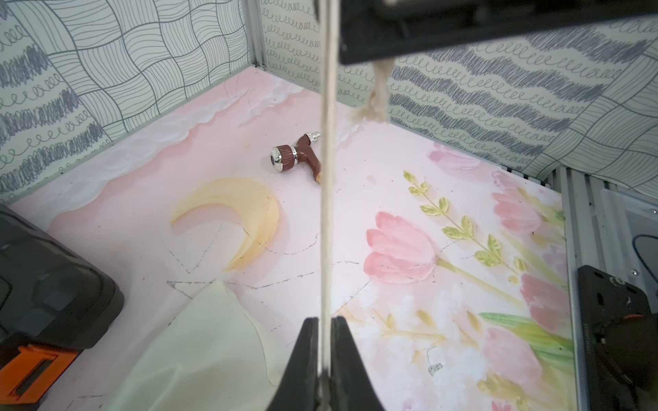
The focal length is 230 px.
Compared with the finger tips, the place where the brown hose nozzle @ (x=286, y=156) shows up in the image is higher.
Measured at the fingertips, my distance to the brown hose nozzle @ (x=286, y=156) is 12 in.
